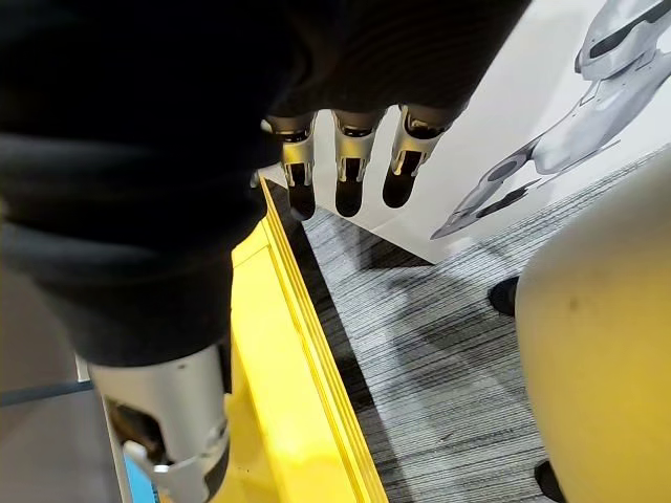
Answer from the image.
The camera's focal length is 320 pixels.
From where this photo was taken, how far away is the point at (x=426, y=414)?
a: 348 mm
b: 232 mm
c: 155 mm
d: 521 mm
d
What is the Euclidean distance between the point at (x=432, y=429) and the point at (x=576, y=147)?
a: 102 mm
b: 929 mm
c: 212 mm
d: 444 mm
d
What's the range from the camera to the point at (x=164, y=473)?
a: 69 mm
b: 38 mm
a
Which is farther from the spot the photo was taken from, the point at (x=276, y=435) or the point at (x=559, y=389)?
a: the point at (x=559, y=389)
b: the point at (x=276, y=435)
b
Tell me how far into the scene the point at (x=432, y=429) sits, measured from the camera.
a: 515 mm
b: 222 mm
c: 146 mm
d: 338 mm
a
Say the depth of the point at (x=576, y=147).
a: 180 mm
b: 411 mm
c: 621 mm
d: 272 mm
d
Does the gap between the lens and the point at (x=639, y=213) exceed 200 mm?
a: No
b: Yes
a
The point at (x=426, y=414) is how far from the point at (x=639, y=213)?
a: 487 mm
b: 285 mm
a
